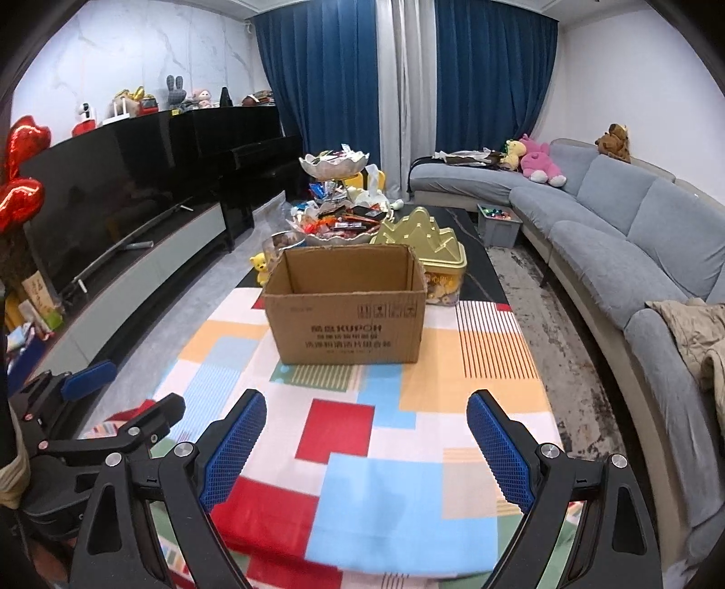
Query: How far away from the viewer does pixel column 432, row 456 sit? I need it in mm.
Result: 331
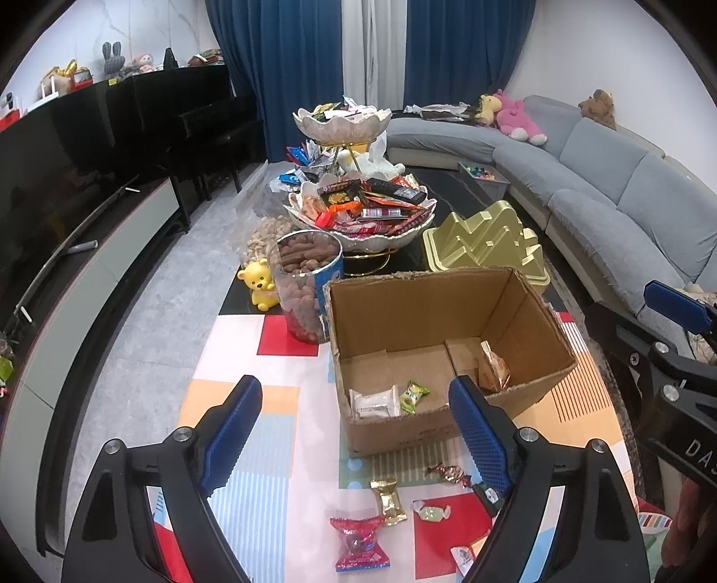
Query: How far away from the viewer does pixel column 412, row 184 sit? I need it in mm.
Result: 525
